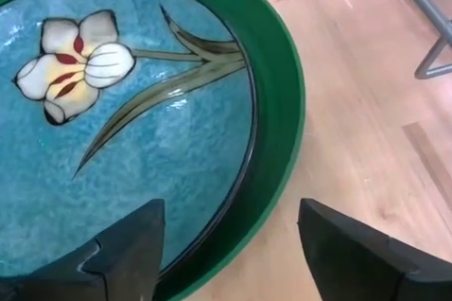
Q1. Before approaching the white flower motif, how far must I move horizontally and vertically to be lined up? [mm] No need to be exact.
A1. left: 93 millimeters, then up: 45 millimeters

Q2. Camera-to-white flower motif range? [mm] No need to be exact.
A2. 198 millimeters

